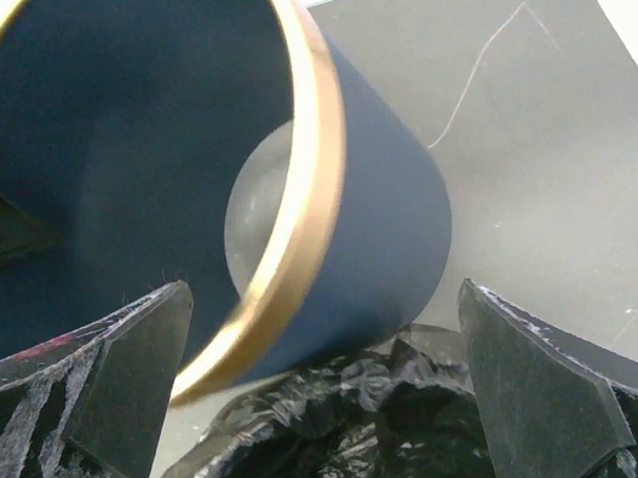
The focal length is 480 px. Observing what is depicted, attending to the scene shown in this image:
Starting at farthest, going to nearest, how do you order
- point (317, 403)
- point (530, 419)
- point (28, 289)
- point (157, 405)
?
point (28, 289), point (317, 403), point (157, 405), point (530, 419)

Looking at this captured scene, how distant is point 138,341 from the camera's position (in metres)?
0.111

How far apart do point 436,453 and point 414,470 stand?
37mm

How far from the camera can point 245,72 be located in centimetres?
32.0

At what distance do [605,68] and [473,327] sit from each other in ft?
1.814

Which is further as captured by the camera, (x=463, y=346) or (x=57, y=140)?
(x=57, y=140)

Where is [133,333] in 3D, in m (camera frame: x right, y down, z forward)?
(-0.042, 0.021, 0.108)

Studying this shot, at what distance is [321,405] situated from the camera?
0.230m

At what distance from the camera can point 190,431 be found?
0.468 m

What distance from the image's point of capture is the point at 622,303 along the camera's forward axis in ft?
1.549

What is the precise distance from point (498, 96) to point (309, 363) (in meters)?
0.437

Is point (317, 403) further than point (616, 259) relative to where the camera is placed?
No

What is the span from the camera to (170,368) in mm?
133

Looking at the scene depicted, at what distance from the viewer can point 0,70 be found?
10.02 inches

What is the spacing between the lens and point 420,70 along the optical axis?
21.90 inches

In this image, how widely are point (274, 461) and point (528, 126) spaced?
0.453m

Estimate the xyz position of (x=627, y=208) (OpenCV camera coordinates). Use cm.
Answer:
(33.4, -3.3, 49.7)

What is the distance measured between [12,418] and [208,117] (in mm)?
310

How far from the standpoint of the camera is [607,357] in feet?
0.291

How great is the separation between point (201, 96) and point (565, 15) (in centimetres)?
48.4

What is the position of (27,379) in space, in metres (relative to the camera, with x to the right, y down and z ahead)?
(-0.046, 0.022, 0.077)

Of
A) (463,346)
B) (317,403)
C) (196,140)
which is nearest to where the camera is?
(317,403)

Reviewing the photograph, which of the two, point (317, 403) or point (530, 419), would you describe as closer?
point (530, 419)
